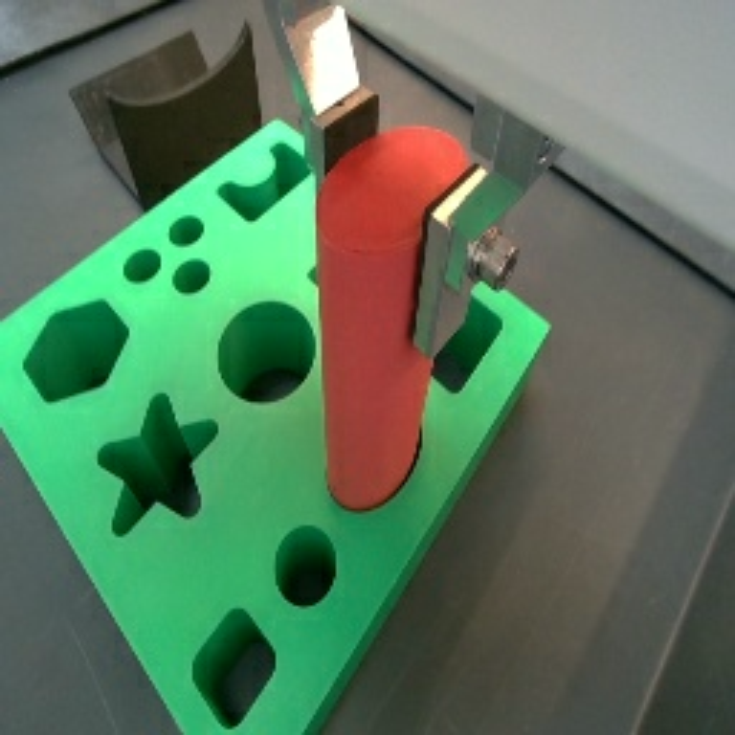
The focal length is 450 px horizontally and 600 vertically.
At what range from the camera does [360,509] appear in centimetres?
20.4

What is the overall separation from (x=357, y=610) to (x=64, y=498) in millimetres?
138

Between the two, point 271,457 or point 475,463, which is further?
point 475,463

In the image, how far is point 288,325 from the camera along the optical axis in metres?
0.270

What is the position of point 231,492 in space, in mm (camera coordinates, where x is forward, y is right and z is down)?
(208, -59, 42)

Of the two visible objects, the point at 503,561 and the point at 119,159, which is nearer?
the point at 503,561

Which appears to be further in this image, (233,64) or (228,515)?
(233,64)

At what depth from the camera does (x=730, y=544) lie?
0.803ft

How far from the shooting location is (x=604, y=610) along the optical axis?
0.238m

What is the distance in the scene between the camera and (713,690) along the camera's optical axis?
0.643ft

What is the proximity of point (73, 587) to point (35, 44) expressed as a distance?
1.438 ft

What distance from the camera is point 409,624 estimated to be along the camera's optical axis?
0.761 feet

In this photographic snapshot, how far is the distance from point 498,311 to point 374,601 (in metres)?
0.144

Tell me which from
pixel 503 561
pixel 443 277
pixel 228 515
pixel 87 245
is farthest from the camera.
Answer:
pixel 87 245

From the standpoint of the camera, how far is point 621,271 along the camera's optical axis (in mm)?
352

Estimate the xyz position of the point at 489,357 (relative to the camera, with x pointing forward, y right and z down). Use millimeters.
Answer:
(248, 72, -5)

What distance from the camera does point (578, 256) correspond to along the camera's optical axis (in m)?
0.357

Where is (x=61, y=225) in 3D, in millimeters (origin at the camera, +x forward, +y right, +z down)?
(353, -235, -86)

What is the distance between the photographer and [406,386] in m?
0.149

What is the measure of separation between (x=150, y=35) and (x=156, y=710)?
50.1 centimetres

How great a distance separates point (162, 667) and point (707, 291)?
16.17 inches

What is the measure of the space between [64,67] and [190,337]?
0.368 metres

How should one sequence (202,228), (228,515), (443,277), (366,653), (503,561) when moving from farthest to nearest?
(202,228), (503,561), (366,653), (228,515), (443,277)
